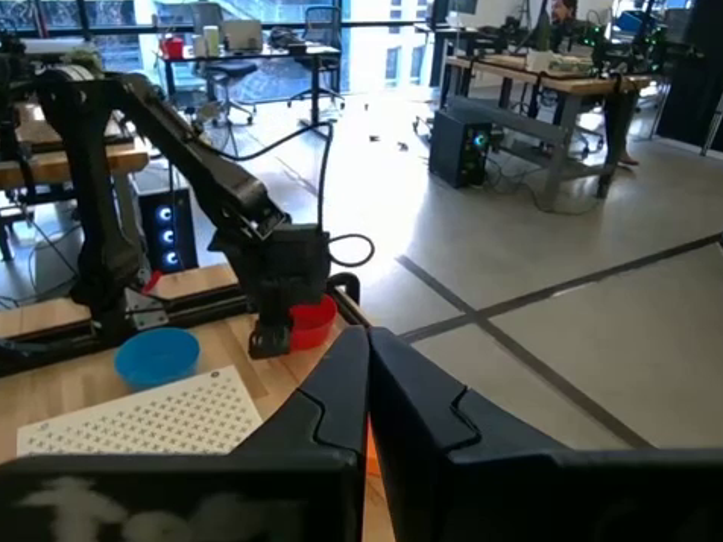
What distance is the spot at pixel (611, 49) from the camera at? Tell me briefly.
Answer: 10.4 feet or so.
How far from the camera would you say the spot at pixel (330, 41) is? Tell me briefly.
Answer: I'd say 17.0 feet.
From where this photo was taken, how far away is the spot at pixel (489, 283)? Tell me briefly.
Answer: It's about 8.6 feet away.
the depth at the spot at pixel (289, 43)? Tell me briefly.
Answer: It's roughly 15.6 feet from the lens.
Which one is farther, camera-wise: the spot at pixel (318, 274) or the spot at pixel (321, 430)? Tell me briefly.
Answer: the spot at pixel (318, 274)
